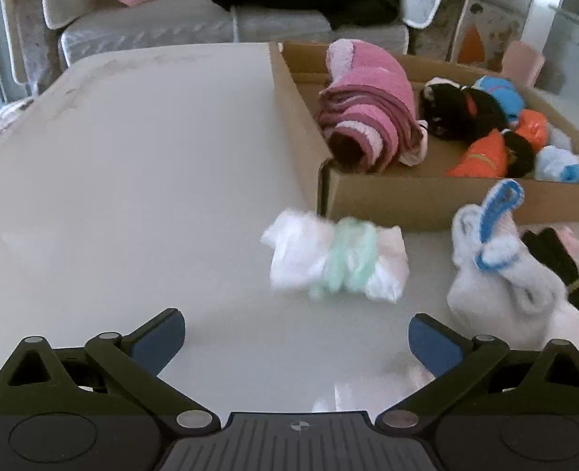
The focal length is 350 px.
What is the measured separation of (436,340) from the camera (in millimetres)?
110

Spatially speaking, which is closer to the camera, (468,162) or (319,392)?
(319,392)

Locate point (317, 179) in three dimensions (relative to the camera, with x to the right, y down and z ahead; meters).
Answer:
(0.014, -0.030, 0.184)

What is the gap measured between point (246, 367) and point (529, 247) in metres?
0.17

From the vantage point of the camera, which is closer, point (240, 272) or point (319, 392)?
point (319, 392)

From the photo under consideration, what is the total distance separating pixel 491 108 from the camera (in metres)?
0.28

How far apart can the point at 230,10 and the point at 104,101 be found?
0.86 m

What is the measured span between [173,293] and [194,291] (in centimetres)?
1.1

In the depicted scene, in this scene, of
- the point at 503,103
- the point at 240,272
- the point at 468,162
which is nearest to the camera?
the point at 240,272

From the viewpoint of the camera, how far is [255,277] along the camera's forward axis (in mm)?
186

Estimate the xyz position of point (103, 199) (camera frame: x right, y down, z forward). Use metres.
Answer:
(-0.129, -0.025, 0.220)

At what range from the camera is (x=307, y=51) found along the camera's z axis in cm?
33.1

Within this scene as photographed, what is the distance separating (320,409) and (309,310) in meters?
0.05

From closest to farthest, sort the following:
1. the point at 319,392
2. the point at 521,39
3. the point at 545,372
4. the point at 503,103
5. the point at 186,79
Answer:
the point at 545,372
the point at 319,392
the point at 503,103
the point at 186,79
the point at 521,39

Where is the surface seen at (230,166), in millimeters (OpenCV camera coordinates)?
(-43, -50, 252)

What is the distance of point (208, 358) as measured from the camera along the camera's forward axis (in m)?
0.15

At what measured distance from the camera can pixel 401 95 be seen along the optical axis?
0.22 meters

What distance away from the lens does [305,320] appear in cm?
17.0

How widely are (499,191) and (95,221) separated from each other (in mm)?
245

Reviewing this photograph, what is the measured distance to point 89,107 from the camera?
315 mm

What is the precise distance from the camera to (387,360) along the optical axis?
15.7cm

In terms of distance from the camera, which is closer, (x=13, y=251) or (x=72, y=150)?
(x=13, y=251)

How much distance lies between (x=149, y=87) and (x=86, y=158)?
140 mm
